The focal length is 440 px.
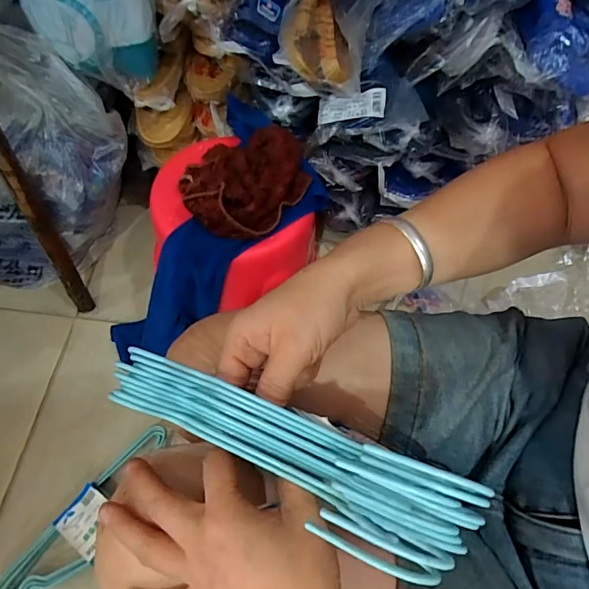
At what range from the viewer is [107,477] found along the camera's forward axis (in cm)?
67.6

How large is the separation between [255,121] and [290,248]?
0.21 metres

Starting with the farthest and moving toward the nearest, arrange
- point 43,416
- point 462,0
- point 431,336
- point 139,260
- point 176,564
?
point 139,260 > point 43,416 > point 462,0 > point 431,336 > point 176,564

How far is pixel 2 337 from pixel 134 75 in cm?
50.5

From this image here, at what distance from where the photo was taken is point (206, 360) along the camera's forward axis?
339 millimetres

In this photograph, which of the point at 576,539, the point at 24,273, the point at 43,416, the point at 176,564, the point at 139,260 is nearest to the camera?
the point at 176,564

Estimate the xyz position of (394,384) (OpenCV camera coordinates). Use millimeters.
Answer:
(79, 71, 350)

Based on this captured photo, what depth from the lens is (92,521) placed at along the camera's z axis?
62.3 centimetres

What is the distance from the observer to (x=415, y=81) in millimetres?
723

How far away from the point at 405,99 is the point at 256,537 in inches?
27.39

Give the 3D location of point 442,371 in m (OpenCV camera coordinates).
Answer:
(0.120, 0.063, 0.360)

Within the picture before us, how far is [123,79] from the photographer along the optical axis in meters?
0.66

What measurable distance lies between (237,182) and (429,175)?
0.41 metres

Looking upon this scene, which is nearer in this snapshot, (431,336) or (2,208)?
(431,336)

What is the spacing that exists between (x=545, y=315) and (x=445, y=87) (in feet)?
1.54

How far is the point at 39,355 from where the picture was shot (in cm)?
76.6

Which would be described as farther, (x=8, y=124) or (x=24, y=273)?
(x=24, y=273)

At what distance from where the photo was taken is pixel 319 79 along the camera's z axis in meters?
0.63

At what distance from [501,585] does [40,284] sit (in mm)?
854

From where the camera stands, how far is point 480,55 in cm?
67.7

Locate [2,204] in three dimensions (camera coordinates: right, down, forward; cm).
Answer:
(-45.3, -13.9, 68.7)

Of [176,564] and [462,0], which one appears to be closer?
[176,564]

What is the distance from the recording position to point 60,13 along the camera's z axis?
561 millimetres
